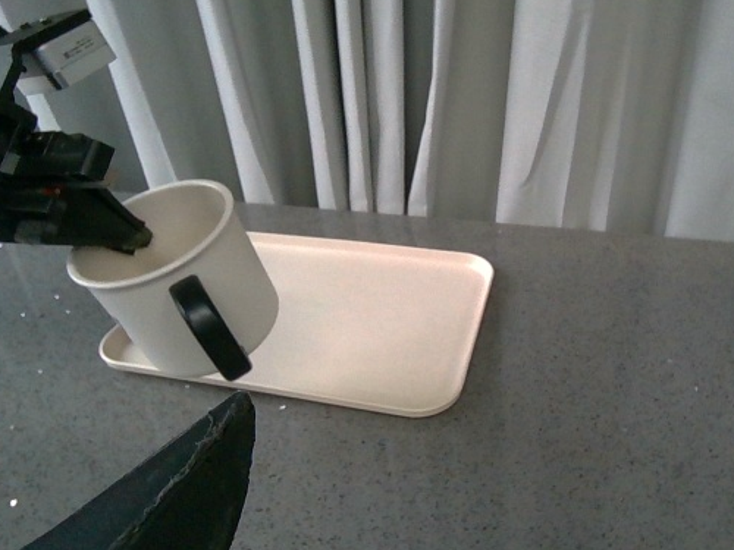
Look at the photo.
(1) depth of the mug near (193, 297)
Solution: about 31.0 centimetres
(2) so is the mug near (193, 297) left of the tool tip or what
Yes or no?
Solution: yes
